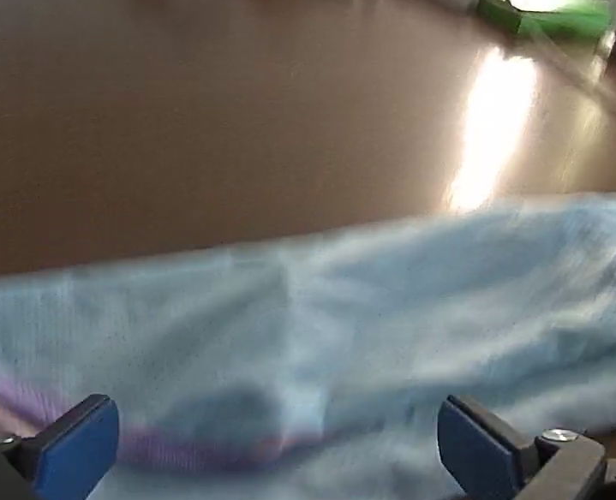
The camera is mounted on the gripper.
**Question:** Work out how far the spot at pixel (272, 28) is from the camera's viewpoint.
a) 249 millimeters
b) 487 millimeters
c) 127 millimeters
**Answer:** b

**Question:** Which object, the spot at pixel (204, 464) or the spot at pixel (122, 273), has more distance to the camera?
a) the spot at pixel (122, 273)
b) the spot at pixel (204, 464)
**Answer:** a

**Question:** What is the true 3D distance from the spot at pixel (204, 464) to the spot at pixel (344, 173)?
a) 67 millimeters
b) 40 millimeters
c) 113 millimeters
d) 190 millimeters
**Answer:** d

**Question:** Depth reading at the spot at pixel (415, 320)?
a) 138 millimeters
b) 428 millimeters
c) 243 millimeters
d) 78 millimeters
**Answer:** c

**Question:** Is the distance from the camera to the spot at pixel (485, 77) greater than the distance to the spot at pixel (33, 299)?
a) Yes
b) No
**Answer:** a

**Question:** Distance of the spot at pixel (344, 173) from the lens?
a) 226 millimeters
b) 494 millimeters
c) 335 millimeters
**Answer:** c

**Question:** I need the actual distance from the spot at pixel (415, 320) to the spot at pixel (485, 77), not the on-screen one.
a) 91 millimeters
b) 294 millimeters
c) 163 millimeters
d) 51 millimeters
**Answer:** b

